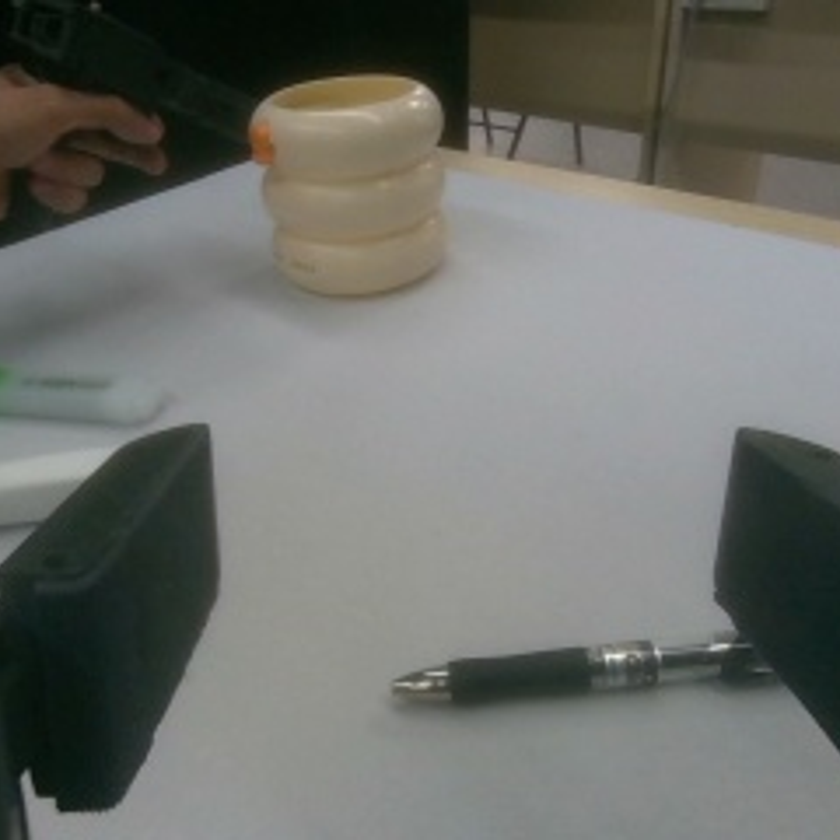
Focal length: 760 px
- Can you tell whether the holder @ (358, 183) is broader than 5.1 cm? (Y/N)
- Y.
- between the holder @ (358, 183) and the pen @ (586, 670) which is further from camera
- The holder.
